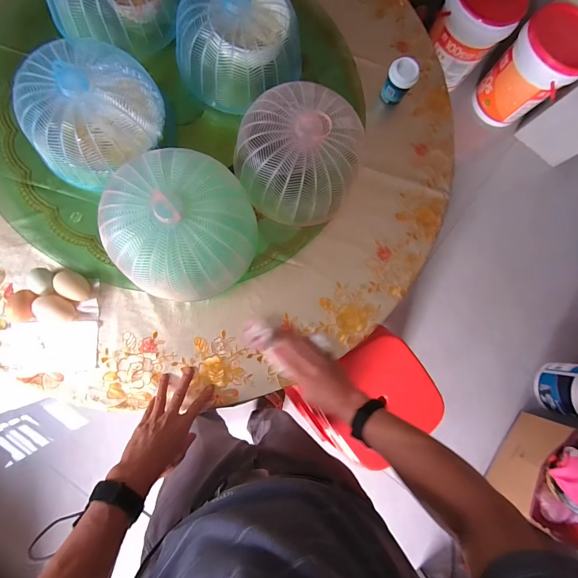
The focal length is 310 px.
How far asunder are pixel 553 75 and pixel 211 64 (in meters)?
1.407

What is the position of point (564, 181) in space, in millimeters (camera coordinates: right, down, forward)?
(1264, -491, 1444)

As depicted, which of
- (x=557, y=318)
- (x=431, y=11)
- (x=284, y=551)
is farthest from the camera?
(x=557, y=318)

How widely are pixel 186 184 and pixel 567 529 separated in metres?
1.719

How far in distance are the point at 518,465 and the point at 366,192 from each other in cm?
130.9

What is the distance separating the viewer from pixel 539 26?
1.144 meters

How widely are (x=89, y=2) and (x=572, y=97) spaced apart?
5.512ft

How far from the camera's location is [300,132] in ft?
1.667

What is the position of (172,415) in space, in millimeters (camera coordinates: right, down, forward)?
(-188, 204, 508)

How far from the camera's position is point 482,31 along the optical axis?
118.5 centimetres

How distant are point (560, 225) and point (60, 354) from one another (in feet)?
6.706

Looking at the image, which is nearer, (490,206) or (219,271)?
(219,271)

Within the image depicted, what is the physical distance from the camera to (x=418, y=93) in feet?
2.273

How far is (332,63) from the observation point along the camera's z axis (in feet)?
2.179

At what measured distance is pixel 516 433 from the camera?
131.9cm

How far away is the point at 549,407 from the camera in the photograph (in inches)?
54.14

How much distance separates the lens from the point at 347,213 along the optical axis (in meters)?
0.630

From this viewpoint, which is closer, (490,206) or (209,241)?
(209,241)

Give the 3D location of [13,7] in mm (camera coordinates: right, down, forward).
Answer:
(-539, -550, 615)

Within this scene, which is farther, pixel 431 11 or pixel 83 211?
pixel 431 11

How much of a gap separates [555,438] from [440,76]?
1.311 m

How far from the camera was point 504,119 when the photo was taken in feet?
4.734

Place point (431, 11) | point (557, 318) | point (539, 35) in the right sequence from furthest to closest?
point (557, 318) > point (431, 11) > point (539, 35)
